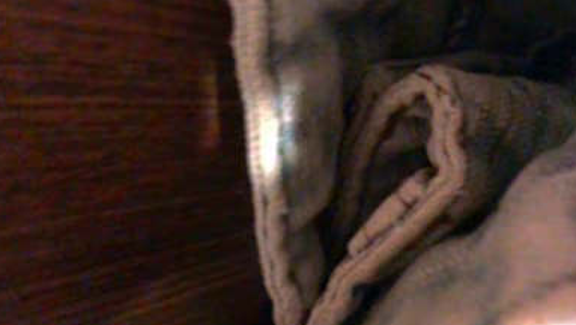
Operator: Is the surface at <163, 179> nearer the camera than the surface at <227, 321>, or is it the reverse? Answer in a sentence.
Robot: The closer one is the surface at <163, 179>.
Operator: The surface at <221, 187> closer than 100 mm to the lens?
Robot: yes
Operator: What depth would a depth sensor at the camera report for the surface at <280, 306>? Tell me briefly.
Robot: Approximately 80 mm.
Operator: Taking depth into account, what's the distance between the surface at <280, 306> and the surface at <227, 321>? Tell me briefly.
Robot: Looks like 18 mm.
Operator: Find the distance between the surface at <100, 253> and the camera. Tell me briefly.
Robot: About 67 mm.
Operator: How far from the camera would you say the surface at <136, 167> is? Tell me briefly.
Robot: About 64 mm.
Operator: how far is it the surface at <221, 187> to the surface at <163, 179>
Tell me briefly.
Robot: Just about 11 mm.
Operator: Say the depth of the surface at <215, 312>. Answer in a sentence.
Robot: Its depth is about 90 mm.
